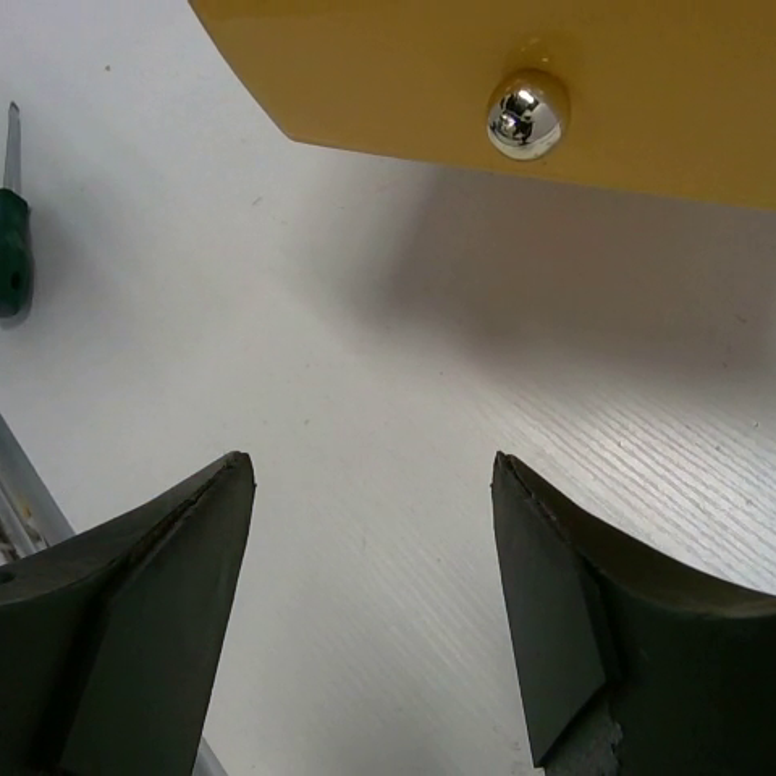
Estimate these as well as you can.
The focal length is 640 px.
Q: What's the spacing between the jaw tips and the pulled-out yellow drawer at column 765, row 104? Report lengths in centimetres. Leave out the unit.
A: 12.6
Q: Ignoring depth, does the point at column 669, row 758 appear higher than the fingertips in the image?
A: no
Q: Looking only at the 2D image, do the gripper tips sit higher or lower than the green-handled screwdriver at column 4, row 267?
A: lower
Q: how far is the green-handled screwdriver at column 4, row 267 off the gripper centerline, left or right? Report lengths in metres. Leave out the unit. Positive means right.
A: -0.244
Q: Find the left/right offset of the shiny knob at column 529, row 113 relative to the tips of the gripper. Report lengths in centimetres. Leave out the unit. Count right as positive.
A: 4.0
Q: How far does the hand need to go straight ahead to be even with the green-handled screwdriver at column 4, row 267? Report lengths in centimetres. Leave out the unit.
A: 23.0
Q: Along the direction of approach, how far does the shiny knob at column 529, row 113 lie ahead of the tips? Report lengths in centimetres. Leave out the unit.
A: 8.0
